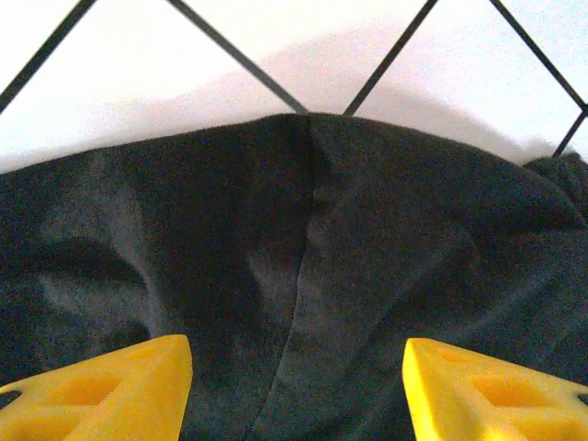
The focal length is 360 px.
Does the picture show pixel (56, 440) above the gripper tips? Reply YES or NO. NO
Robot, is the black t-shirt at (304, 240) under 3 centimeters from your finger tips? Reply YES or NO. NO
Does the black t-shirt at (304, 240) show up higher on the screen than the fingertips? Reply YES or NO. YES
